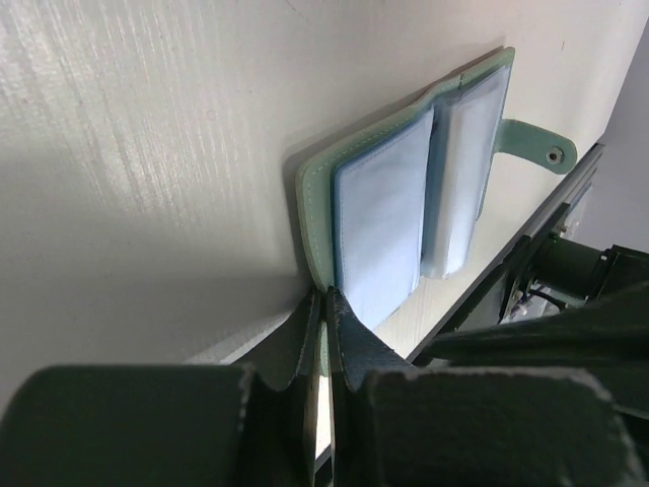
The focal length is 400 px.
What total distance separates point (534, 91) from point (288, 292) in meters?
0.248

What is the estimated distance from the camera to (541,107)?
30.9 cm

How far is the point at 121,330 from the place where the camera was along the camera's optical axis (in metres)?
0.091

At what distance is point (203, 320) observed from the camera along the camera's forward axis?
110 millimetres

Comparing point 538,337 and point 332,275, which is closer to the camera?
point 538,337

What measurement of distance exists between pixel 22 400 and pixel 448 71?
17.7cm

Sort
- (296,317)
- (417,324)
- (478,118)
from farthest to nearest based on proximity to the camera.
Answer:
(417,324), (478,118), (296,317)

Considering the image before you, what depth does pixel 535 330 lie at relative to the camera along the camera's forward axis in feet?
0.415

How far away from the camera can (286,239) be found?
125mm

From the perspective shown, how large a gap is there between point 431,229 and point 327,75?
107mm

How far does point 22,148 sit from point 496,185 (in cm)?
28.5

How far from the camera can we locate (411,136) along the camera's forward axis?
0.488ft

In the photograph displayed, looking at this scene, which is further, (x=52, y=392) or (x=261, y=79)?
(x=261, y=79)

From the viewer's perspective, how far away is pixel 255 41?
0.089 metres

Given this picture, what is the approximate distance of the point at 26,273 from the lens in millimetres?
71

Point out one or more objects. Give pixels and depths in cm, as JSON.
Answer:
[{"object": "card holder", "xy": [380, 203], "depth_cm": 14.9}]

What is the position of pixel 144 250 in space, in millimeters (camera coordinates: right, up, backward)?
(-42, 0, -87)

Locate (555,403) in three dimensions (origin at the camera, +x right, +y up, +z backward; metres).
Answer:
(0.018, -0.013, -0.032)
